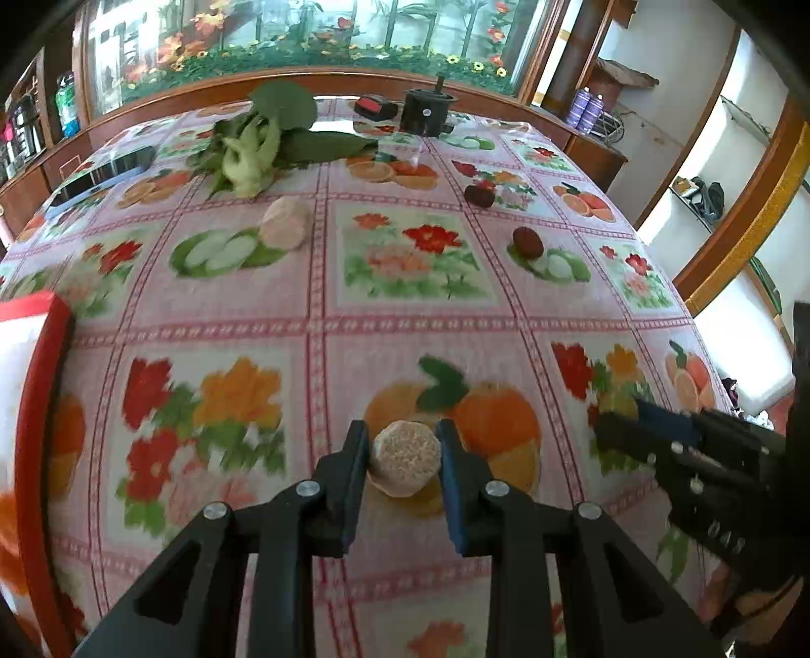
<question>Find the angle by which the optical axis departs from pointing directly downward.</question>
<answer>37°</answer>
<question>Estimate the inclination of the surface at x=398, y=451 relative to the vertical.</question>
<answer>75°</answer>
